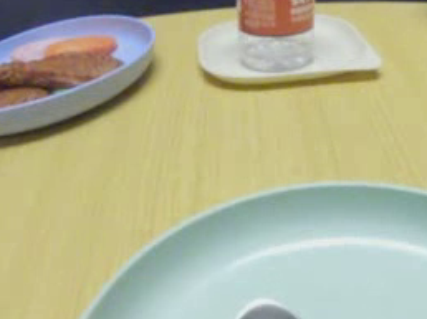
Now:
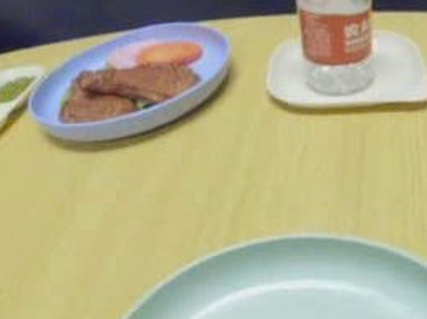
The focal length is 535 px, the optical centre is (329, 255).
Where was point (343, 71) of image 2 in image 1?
[283, 46]
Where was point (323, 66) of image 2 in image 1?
[265, 40]
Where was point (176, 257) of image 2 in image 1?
[133, 240]
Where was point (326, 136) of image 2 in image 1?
[278, 108]
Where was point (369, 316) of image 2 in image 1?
[402, 273]
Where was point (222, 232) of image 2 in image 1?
[185, 208]
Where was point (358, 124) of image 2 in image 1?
[309, 96]
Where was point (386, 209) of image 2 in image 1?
[370, 169]
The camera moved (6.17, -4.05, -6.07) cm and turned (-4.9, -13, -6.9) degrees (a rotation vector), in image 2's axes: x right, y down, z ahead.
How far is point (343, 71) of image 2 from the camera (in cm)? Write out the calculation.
Same point in image 1: (283, 46)
Lens distortion: too large to triangulate
Depth ~ 41.9 cm
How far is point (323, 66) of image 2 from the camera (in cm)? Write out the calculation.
Same point in image 1: (265, 40)
Lens distortion: too large to triangulate
Depth ~ 41.7 cm
